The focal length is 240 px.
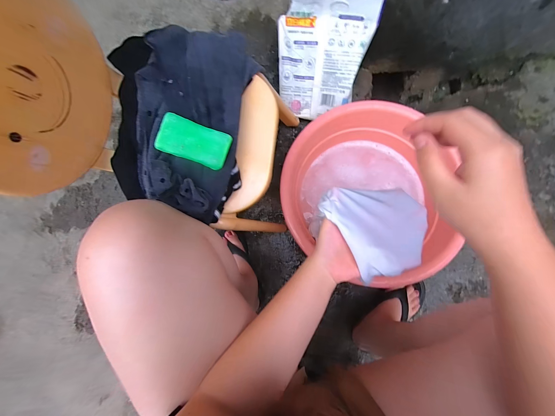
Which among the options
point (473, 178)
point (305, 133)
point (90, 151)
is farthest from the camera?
point (305, 133)

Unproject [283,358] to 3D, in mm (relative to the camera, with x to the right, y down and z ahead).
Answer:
(8, 189, 296)

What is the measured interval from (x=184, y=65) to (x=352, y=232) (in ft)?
1.133

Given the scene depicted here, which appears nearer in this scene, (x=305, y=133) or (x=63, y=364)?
(x=305, y=133)

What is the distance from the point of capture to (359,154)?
69.2 cm

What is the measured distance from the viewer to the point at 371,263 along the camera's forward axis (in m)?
0.322

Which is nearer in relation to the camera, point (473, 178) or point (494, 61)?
point (473, 178)

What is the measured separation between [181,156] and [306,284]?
0.871 feet

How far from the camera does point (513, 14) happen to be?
55.6 cm

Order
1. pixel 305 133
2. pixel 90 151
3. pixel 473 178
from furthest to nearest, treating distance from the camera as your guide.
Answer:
pixel 305 133, pixel 90 151, pixel 473 178

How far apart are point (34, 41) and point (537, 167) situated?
1.083 m

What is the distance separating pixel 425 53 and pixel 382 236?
25.65 inches

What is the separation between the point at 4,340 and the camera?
2.122 ft

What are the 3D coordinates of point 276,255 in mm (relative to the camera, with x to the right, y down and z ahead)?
(-2, 142, 698)

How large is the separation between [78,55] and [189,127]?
18.0 centimetres

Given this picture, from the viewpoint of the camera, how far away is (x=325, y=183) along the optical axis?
687 mm

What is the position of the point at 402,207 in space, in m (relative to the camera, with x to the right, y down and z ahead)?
(0.174, -0.001, 0.326)

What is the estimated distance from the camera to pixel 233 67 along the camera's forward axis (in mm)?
391

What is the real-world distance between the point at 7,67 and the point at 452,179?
0.471 metres

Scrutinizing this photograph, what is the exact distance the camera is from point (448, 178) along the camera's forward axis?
196 mm

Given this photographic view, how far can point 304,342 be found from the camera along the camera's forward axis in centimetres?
31.0

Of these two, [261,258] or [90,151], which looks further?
[261,258]

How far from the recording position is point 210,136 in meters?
0.360
